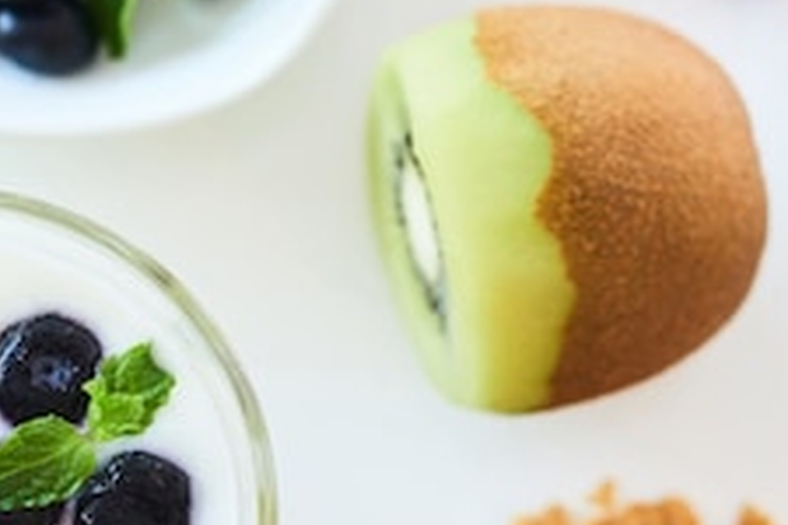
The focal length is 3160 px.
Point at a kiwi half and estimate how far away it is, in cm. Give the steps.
Location: (562, 201)
Endpoints: (495, 8), (621, 386)
Span in pixels = √((621 - 495)² + (386 - 8)²) = 398 px
Actual span ≈ 5.2 cm
Distance from the camera = focal length · actual span / span in pixels = 3160 · 5.2 / 398 = 41.3 cm
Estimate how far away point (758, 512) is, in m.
0.449
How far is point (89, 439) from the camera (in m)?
0.392
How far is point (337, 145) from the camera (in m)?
0.448
